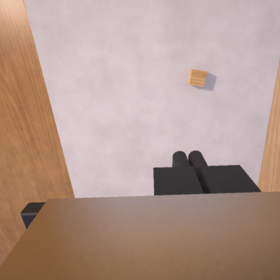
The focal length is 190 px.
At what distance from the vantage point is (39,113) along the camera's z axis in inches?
43.55

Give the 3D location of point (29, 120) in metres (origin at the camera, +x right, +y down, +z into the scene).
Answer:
(-0.613, -0.105, 1.125)

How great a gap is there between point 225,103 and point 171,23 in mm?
166

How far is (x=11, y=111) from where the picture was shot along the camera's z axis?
1.109 metres

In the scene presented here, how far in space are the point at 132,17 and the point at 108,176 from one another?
297 millimetres

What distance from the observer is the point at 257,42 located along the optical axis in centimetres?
31.1

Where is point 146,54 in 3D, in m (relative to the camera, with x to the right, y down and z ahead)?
(0.011, -0.145, 0.326)

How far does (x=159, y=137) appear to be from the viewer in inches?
15.00

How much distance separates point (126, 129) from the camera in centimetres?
37.7

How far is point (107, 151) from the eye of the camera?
397mm

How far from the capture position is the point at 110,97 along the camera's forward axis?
35.5 centimetres

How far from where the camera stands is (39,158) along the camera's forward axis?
1212 millimetres

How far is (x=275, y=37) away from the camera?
0.307m

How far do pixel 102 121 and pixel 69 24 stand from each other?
164mm

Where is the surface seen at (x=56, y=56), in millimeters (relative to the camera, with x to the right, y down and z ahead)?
(-138, -139, 334)
